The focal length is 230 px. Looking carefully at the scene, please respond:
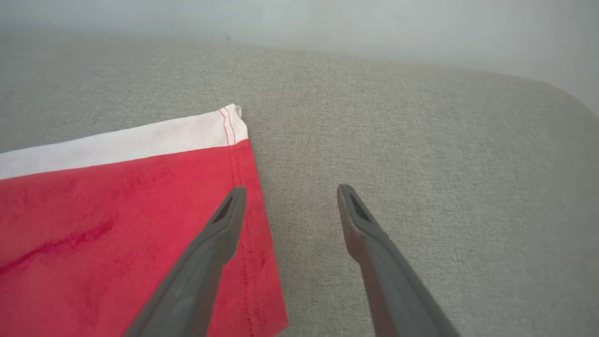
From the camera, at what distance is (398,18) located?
1.042 ft

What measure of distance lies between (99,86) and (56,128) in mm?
56

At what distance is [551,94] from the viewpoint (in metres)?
0.23

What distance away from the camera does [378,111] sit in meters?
0.20

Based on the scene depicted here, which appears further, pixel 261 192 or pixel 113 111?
pixel 113 111

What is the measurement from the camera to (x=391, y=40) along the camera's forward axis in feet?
1.14

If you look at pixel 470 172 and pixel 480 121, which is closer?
pixel 470 172

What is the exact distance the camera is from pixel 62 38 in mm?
254

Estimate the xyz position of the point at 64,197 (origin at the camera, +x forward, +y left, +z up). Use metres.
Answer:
(0.159, 0.172, -0.008)

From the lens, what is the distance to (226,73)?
22.1cm

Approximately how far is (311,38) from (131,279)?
1.272 feet

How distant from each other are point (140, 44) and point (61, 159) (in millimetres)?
155

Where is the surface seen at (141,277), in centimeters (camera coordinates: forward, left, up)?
(13.8, 9.8, -5.6)

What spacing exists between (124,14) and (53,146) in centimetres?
30.8

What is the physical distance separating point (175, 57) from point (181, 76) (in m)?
0.04

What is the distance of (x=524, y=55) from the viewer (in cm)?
33.5

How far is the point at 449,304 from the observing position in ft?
0.46

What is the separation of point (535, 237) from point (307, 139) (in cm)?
18.2

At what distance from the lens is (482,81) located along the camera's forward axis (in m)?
0.23

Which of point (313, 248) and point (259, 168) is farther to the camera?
point (259, 168)

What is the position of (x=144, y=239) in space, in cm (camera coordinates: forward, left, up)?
(15.2, 10.5, -3.6)

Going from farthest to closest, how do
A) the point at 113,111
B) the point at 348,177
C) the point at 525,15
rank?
the point at 525,15 → the point at 113,111 → the point at 348,177

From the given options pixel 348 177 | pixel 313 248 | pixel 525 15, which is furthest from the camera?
pixel 525 15
